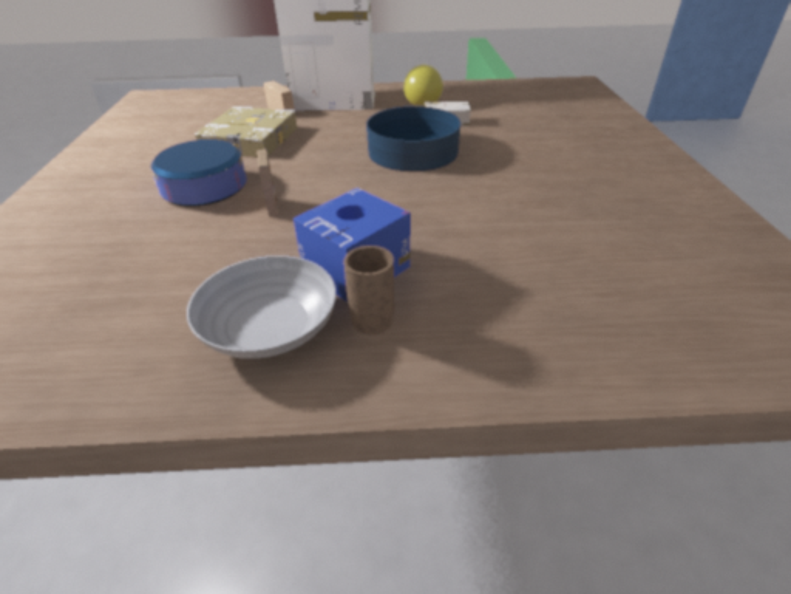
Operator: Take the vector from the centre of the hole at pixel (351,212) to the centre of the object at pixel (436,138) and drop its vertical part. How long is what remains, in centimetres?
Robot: Approximately 22.3 cm
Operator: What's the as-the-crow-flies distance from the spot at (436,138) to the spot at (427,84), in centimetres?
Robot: Approximately 16.9 cm
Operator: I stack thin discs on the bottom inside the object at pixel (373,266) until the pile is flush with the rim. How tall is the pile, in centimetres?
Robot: Approximately 4.9 cm
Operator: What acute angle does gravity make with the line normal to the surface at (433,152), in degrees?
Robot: Approximately 89°
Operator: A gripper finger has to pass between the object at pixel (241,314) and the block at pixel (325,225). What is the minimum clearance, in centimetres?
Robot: Approximately 0.6 cm
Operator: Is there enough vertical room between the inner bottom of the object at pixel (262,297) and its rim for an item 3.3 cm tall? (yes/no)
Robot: No
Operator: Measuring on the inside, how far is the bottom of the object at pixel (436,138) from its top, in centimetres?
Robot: Approximately 3.1 cm
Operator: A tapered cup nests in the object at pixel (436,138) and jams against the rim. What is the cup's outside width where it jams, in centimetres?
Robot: Approximately 10.0 cm
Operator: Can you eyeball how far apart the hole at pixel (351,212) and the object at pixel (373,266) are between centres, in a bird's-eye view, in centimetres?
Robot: Approximately 6.4 cm
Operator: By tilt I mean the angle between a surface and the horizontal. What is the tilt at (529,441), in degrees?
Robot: Approximately 90°
